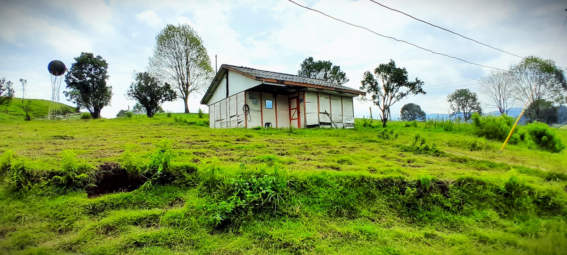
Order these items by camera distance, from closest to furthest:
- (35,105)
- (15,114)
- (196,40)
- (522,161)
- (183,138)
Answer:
(522,161) < (183,138) < (15,114) < (35,105) < (196,40)

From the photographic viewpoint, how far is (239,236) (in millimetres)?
3105

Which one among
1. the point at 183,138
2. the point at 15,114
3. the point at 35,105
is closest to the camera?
the point at 183,138

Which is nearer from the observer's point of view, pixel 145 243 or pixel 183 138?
pixel 145 243

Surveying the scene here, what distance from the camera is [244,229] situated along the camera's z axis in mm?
3215

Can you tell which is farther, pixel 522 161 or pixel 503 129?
pixel 503 129

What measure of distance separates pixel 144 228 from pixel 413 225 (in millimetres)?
3737

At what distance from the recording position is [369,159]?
20.6 feet

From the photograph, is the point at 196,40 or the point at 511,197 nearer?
the point at 511,197

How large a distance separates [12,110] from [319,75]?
106ft

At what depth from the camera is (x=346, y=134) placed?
38.0 feet

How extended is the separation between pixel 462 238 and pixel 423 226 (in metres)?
0.47

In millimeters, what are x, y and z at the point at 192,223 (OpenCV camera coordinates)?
(-1213, 1280, 3238)

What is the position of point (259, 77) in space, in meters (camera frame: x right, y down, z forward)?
(-1.30, -2.74, 13.17)

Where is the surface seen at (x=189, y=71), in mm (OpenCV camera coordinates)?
(-11563, -6877, 29703)

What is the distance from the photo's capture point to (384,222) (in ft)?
11.7

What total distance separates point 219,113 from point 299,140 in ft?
31.2

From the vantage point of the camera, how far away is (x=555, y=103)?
930cm

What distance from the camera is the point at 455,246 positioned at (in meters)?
3.07

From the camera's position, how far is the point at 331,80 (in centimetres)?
3681

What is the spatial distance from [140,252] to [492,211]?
5064 millimetres

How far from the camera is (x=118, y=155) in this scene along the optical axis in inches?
209

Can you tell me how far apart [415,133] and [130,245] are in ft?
39.8
